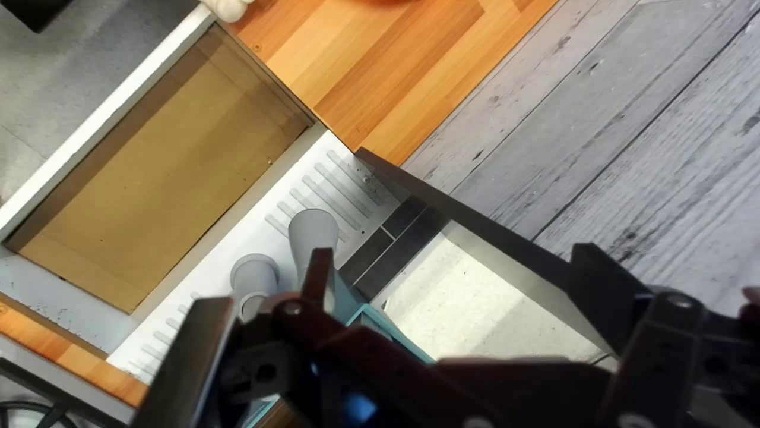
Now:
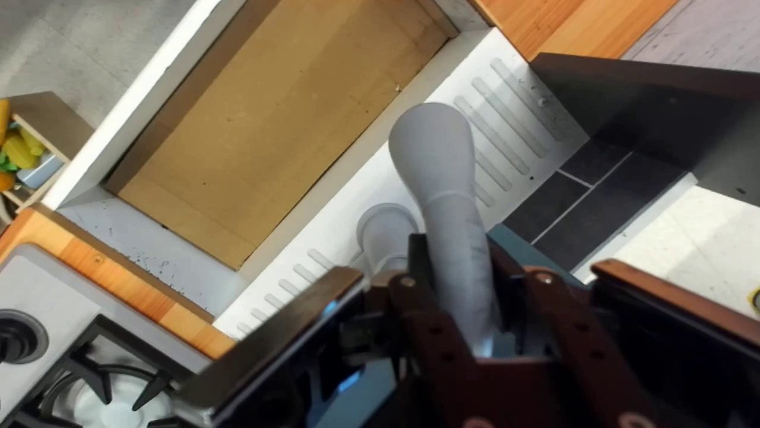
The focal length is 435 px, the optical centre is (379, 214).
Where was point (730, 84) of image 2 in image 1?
[420, 189]
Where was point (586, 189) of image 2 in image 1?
[392, 241]
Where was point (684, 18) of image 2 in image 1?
[448, 128]
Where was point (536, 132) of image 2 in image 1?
[363, 200]
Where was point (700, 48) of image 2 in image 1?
[448, 152]
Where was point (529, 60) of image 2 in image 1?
[354, 152]
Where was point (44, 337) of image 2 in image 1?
out of view
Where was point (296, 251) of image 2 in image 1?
[181, 294]
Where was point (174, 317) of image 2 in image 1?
[70, 356]
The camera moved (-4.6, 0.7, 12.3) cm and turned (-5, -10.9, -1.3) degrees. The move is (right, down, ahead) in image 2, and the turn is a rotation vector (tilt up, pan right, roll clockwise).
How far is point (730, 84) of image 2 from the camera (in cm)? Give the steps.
In image 1: (420, 189)
Lens distortion: small
Corrected for the turn = (420, 189) rotated by (5, 10.9, 1.3) degrees = (508, 151)
Disparity in x = 508 - 730 = -222 px
Pixels from centre = 508 - 379 = 129 px
Depth = (focal length * move right - pixels from centre * move ahead) / disparity = (435 * (-4.6) - 129 * 12.3) / (-222) = (-2001 - 1586.7) / (-222) = -3587.7 / (-222) = 16.2 cm
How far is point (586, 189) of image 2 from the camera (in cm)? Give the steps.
In image 1: (392, 241)
Lens distortion: small
Corrected for the turn = (392, 241) rotated by (5, 10.9, 1.3) degrees = (476, 204)
Disparity in x = 476 - 586 = -110 px
Pixels from centre = 476 - 379 = 97 px
Depth = (focal length * move right - pixels from centre * move ahead) / disparity = (435 * (-4.6) - 97 * 12.3) / (-110) = (-2001 - 1193.1) / (-110) = -3194.1 / (-110) = 29.0 cm
